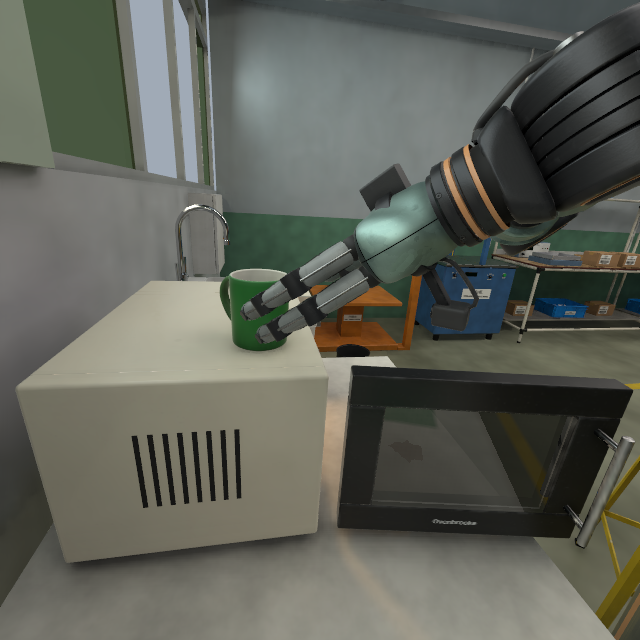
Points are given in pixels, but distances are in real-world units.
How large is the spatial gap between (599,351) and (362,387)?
401.7 centimetres

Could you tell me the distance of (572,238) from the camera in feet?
13.126

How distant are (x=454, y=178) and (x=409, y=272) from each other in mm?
64

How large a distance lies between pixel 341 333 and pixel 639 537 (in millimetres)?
2220

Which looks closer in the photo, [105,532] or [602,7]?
[105,532]

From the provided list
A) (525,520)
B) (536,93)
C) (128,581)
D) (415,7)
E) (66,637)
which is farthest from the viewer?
(415,7)

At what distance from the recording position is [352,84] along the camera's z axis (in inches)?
120.43

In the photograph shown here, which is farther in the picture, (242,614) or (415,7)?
(415,7)

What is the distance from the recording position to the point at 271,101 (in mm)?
2996

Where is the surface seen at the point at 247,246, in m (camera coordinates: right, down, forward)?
(-0.738, -0.748, 3.389)

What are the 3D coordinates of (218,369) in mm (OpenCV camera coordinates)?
(-119, 58, 391)

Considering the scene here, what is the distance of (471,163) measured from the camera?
19.2 cm

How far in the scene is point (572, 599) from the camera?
42.8 cm

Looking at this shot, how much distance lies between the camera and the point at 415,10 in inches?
108.73

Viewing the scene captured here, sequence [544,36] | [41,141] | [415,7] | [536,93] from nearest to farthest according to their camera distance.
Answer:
[536,93]
[41,141]
[415,7]
[544,36]

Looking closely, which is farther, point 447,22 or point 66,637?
point 447,22

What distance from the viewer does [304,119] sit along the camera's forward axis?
3090 millimetres

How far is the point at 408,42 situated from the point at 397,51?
123mm

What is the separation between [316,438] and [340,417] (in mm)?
352

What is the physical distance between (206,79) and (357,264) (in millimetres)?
3356

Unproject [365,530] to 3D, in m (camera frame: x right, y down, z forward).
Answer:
(0.068, 0.317, 0.501)

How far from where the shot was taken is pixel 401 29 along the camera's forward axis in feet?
9.767

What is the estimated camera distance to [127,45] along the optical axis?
1.101 metres
